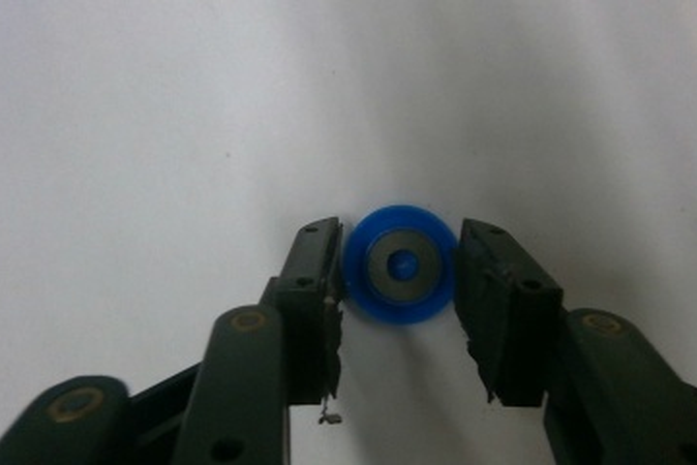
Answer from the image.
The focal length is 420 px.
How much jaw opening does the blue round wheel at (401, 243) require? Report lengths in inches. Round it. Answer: 1 inch
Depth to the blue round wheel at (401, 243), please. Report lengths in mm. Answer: 88 millimeters
